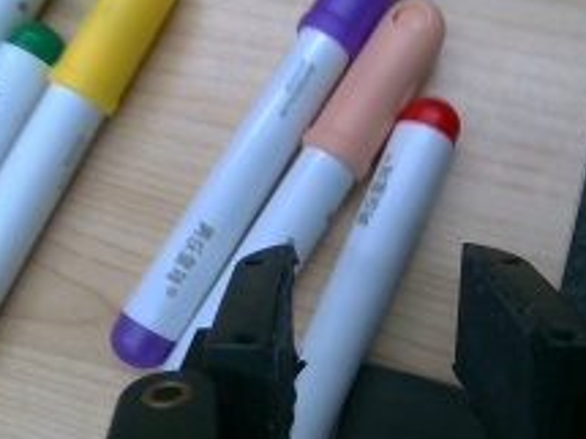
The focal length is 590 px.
From the viewpoint of this photo, point (312, 102) is 14.6 centimetres away.
Along the camera's viewing axis, point (9, 320) is 15.4 centimetres out.
Depth comparison of point (271, 404) and point (140, 336): the farther is point (140, 336).
The range from the camera to point (358, 257) is 13.3 centimetres.
Along the camera's viewing axis, point (483, 124) is 15.1 centimetres out.
From where the picture was taken, point (246, 164) is about 14.1 centimetres away.
